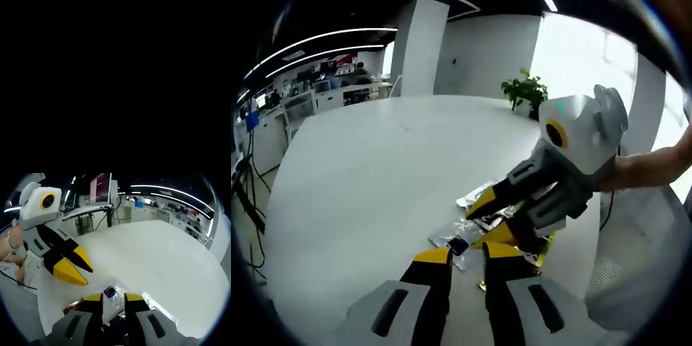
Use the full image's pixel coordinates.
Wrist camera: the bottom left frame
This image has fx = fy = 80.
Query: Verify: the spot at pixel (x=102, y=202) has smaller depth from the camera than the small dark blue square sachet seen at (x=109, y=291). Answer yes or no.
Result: no
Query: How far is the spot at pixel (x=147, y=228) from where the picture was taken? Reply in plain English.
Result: That's 43.8cm.
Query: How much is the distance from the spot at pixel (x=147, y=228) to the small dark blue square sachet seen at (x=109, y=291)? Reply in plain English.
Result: My estimate is 45.8cm.
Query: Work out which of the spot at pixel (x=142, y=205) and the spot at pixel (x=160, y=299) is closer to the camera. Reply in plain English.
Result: The spot at pixel (x=160, y=299) is nearer the lens.
